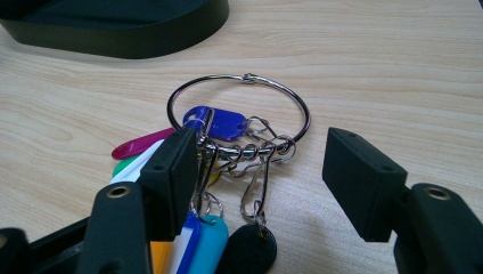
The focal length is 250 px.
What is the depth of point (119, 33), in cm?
21.3
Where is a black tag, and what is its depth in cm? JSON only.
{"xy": [251, 249], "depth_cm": 10.9}
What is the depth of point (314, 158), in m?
0.141
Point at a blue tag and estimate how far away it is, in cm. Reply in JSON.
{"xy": [228, 125], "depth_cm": 15.5}
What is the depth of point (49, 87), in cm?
22.0
